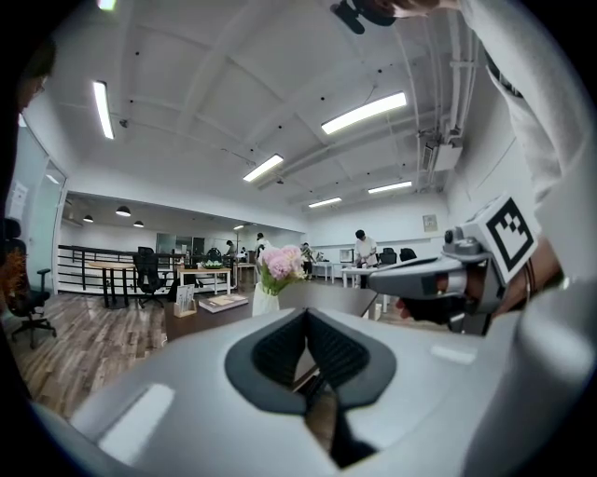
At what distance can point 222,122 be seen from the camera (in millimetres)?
2173

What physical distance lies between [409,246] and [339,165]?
350.8 cm

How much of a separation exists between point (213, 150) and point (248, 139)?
1013mm

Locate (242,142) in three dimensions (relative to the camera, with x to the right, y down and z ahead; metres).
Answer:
(-1.384, -2.259, 2.760)

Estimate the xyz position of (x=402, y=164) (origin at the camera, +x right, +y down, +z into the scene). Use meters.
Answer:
(2.754, -2.044, 3.118)

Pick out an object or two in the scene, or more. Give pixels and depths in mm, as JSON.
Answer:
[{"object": "flowers", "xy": [283, 265], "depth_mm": 265}]

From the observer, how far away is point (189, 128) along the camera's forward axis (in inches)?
81.54

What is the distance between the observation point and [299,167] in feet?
11.301

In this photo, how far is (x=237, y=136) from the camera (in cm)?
258.7

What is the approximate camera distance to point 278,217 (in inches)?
207.00

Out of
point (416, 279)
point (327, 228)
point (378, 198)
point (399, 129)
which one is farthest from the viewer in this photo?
point (327, 228)

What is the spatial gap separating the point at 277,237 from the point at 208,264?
4152 mm

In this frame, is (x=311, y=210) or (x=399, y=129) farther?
(x=311, y=210)

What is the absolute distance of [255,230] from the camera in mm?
6070

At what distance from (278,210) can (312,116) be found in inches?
138.48

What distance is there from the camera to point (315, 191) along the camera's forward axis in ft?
15.880

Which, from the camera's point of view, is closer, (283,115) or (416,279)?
(416,279)

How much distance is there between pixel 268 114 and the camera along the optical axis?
84.07 inches
